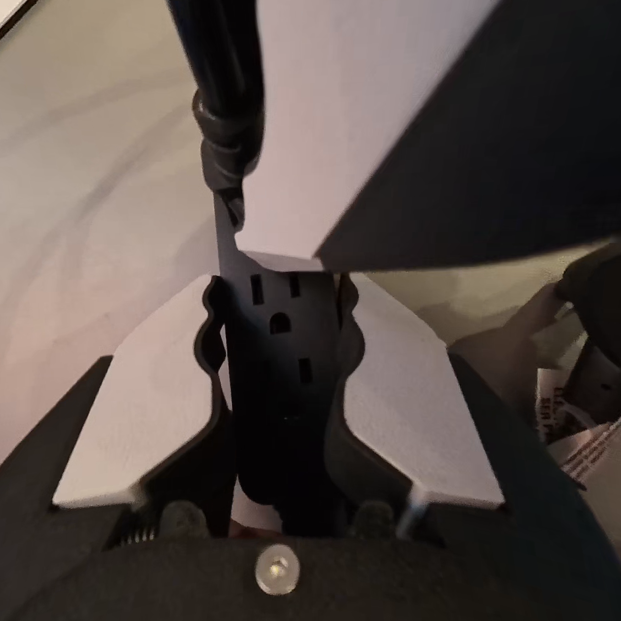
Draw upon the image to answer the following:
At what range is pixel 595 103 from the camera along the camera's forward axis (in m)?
0.023

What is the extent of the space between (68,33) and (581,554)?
10.42 inches

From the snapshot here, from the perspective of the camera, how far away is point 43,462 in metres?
0.062

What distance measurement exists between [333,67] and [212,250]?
12.6cm

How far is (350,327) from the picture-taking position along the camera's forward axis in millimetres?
102

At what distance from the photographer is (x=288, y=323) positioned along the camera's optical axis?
123mm

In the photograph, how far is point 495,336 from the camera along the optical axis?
0.139 metres

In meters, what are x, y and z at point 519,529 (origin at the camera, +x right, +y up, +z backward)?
(0.032, -0.034, -0.060)

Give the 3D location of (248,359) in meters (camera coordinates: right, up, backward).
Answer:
(-0.021, -0.016, -0.118)

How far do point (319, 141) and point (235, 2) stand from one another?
36 millimetres

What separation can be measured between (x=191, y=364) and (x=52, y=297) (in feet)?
0.378

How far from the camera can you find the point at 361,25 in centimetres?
3.0

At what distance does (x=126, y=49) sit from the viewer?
171mm

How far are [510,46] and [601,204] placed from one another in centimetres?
1.1

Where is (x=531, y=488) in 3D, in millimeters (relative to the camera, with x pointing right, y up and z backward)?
(36, -30, -65)

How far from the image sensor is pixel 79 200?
0.162 metres

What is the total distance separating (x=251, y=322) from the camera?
12.0cm
